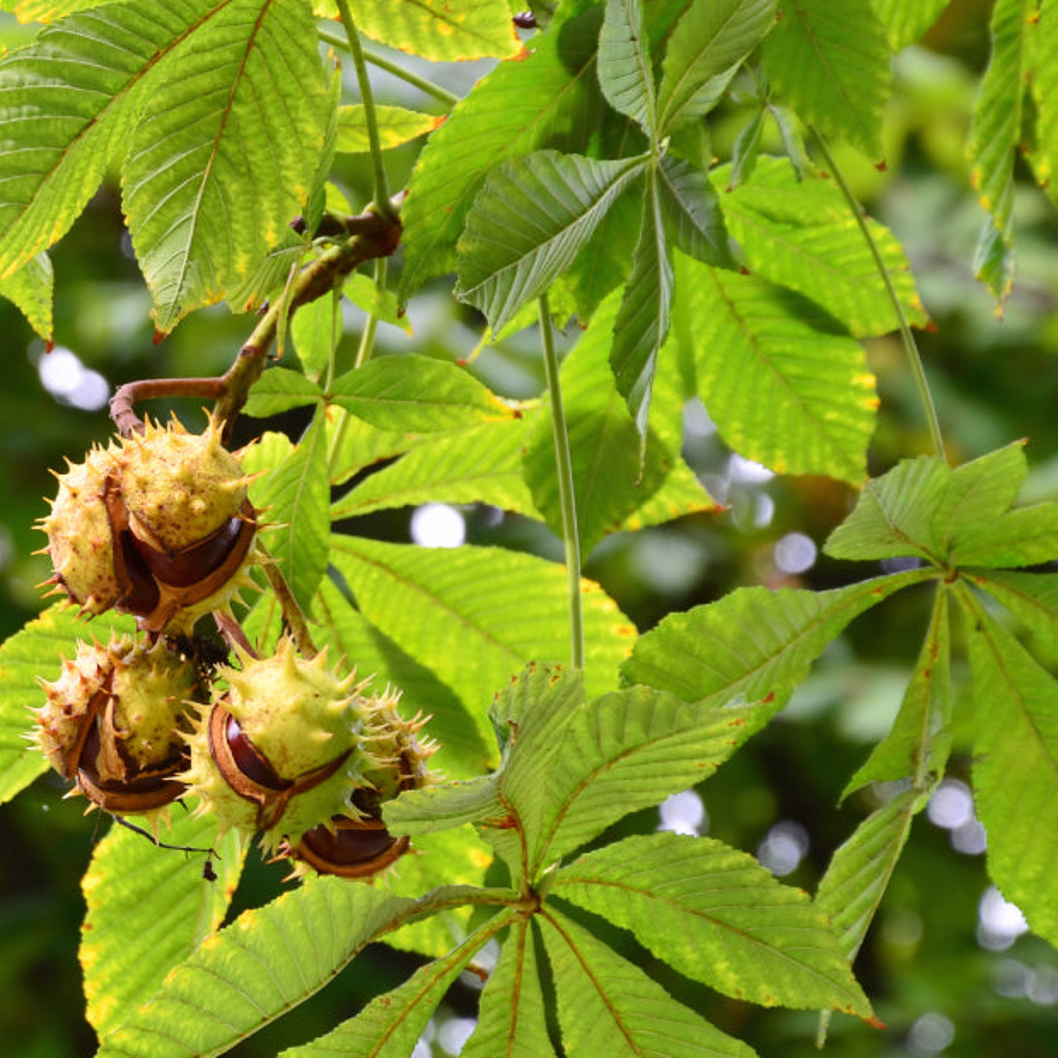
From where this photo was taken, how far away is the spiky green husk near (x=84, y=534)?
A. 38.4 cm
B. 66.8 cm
B. 66.8 cm

